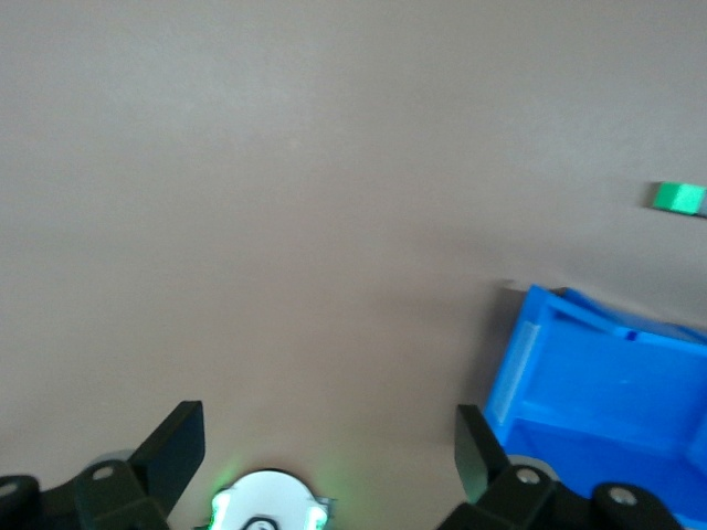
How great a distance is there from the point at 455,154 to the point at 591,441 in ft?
1.57

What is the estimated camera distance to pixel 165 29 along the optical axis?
542 millimetres

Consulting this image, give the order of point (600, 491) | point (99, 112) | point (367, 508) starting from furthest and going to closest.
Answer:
1. point (367, 508)
2. point (99, 112)
3. point (600, 491)

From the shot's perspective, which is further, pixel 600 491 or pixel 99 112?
pixel 99 112

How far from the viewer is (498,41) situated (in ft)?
1.76

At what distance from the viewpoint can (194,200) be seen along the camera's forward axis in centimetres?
59.3

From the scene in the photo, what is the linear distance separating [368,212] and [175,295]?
30.8 centimetres

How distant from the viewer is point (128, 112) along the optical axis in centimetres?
56.8

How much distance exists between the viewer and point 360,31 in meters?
0.54

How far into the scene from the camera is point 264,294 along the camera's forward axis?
2.045 ft

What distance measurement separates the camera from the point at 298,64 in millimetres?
548

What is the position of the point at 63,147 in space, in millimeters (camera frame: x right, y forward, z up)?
(-401, 580, 168)

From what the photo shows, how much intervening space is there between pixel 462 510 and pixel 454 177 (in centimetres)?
53.2

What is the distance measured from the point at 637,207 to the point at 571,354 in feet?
0.74

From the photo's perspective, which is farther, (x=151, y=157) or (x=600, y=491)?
(x=151, y=157)

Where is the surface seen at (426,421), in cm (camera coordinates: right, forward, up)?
(10.9, 66.6, -23.6)

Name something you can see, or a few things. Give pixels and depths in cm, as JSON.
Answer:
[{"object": "empty blue bin", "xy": [597, 375], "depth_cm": 63.0}, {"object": "green cube", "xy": [676, 198], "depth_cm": 54.3}]

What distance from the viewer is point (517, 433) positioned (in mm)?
626
